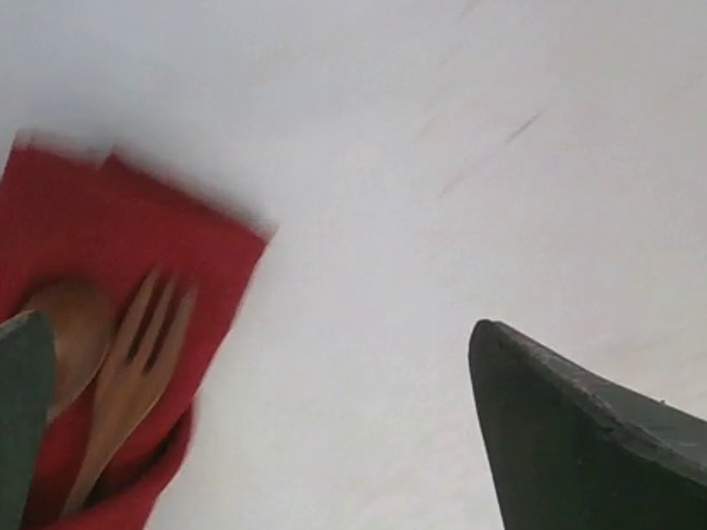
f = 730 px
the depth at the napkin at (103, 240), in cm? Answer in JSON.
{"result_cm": 22.8}
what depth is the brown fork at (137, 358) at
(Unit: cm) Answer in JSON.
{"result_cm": 24.3}
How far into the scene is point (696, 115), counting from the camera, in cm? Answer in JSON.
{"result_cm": 28.2}
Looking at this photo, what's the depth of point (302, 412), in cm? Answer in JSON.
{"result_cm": 27.5}
